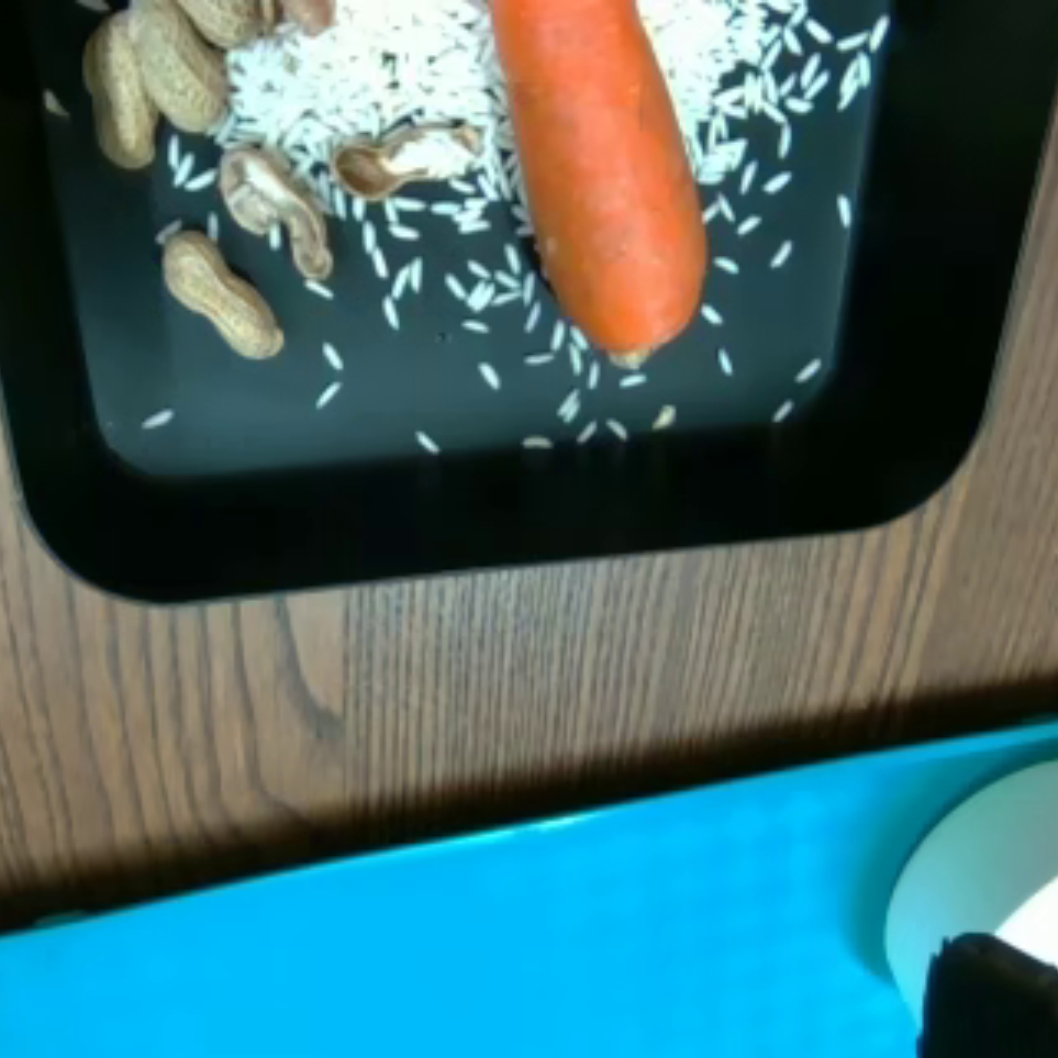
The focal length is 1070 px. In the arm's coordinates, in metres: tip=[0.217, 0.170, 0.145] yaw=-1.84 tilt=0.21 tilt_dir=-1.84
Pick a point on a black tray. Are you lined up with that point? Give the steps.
Black tray: at (278, 496)
Where the gripper would land: (267, 449)
Gap right in the picture ≈ 0.001 m
Gap up in the picture ≈ -0.009 m
Picture right, in the arm's axes = (cos(yaw), sin(yaw)) = (cos(-1.84), sin(-1.84)) = (-0.266, -0.964)
Picture up, in the arm's axes = (-sin(yaw), cos(yaw)) = (0.964, -0.266)
Move = gap right × picture right + gap up × picture up = 0.001 × (-0.266, -0.964) + (-0.009) × (0.964, -0.266) = (-0.009, 0.001) m
New position = tip + move = (0.217, 0.170) + (-0.009, 0.001) = (0.208, 0.171) m
Length of the move = √((-0.009)² + 0.001²) = 0.009 m
Lined up (within 0.02 m)? 0.009 < 0.02, so yes
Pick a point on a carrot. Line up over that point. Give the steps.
Carrot: at (601, 146)
Where the gripper would land: (267, 449)
Gap right in the picture ≈ 0.059 m
Gap up in the picture ≈ 0.062 m
Picture right, in the arm's axes = (cos(yaw), sin(yaw)) = (cos(-1.84), sin(-1.84)) = (-0.266, -0.964)
Picture up, in the arm's axes = (-sin(yaw), cos(yaw)) = (0.964, -0.266)
Move = gap right × picture right + gap up × picture up = 0.059 × (-0.266, -0.964) + 0.062 × (0.964, -0.266) = (0.044, -0.073) m
New position = tip + move = (0.217, 0.170) + (0.044, -0.073) = (0.261, 0.097) m
Length of the move = √(0.044² + (-0.073)²) = 0.085 m
Lined up to begin with (within 0.02 m)? 0.085 ≥ 0.02, so no
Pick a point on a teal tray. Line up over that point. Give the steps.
Teal tray: at (571, 1000)
Where the gripper would land: (267, 449)
Gap right in the picture ≈ 0.081 m
Gap up in the picture ≈ -0.178 m
Picture right, in the arm's axes = (cos(yaw), sin(yaw)) = (cos(-1.84), sin(-1.84)) = (-0.266, -0.964)
Picture up, in the arm's axes = (-sin(yaw), cos(yaw)) = (0.964, -0.266)
Move = gap right × picture right + gap up × picture up = 0.081 × (-0.266, -0.964) + (-0.178) × (0.964, -0.266) = (-0.193, -0.031) m
New position = tip + move = (0.217, 0.170) + (-0.193, -0.031) = (0.024, 0.139) m
Length of the move = √((-0.193)² + (-0.031)²) = 0.195 m
Lined up to begin with (within 0.02 m)? 0.195 ≥ 0.02, so no
